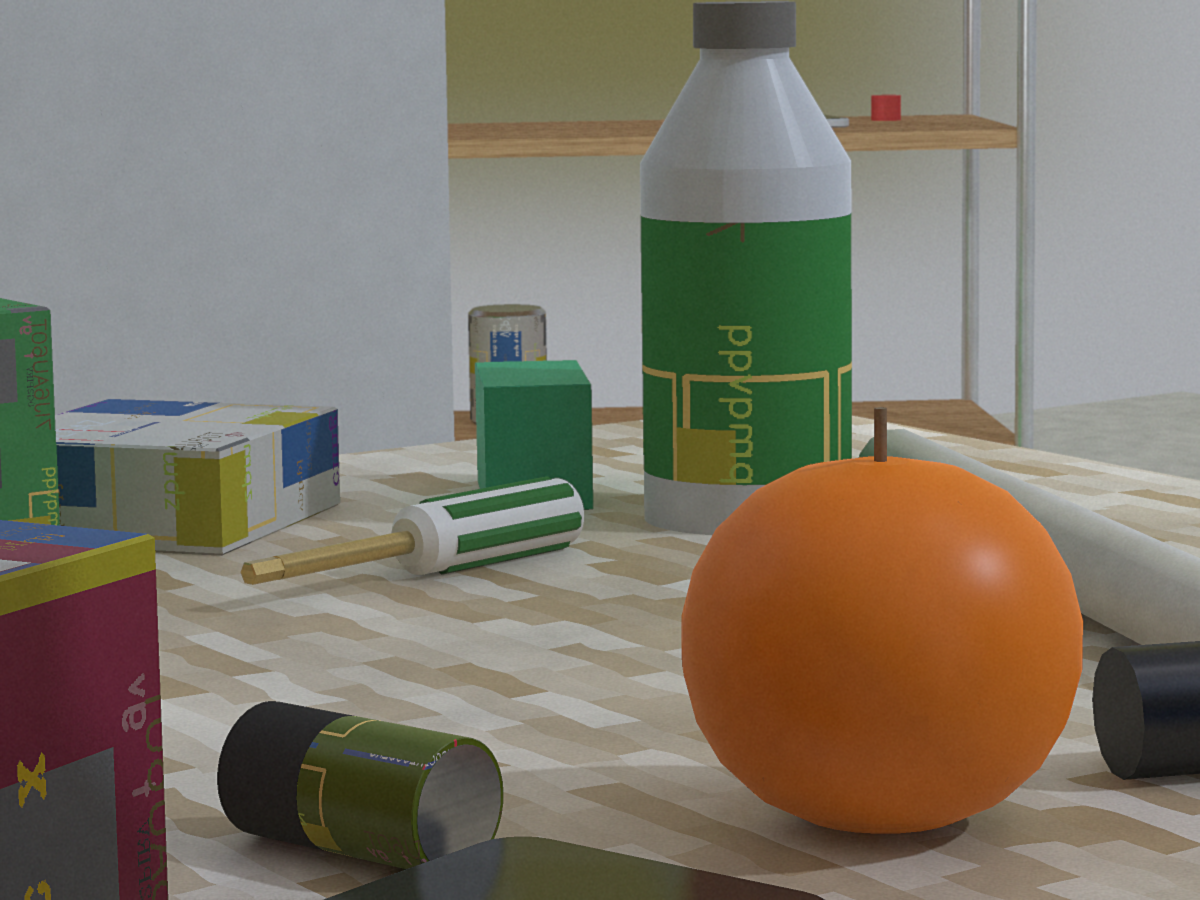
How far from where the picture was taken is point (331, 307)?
1.350 metres

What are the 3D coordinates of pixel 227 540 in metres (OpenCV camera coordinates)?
(-0.106, 0.026, 0.883)

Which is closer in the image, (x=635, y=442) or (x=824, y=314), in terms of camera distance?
(x=824, y=314)

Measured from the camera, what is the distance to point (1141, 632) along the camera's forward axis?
727 mm

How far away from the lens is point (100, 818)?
0.527 m

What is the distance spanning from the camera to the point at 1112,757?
2.084 feet

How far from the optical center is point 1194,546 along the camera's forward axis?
87.4 cm

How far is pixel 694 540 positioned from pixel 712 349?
5.5 cm

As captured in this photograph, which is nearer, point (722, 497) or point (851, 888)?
point (851, 888)

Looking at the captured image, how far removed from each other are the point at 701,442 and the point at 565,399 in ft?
0.192

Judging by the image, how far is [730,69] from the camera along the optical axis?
89.5 centimetres

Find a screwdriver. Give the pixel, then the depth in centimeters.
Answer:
(451, 533), 84.2 centimeters

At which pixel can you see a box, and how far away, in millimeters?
(196, 470), 878 millimeters

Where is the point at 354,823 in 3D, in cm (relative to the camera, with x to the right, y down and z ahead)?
(-4.5, 6.8, 56.9)

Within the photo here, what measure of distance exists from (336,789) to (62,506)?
0.343m

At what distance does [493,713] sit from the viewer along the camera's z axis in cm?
69.4

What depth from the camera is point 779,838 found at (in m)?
0.593

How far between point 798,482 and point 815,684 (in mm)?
43

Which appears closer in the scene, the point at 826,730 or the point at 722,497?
the point at 826,730
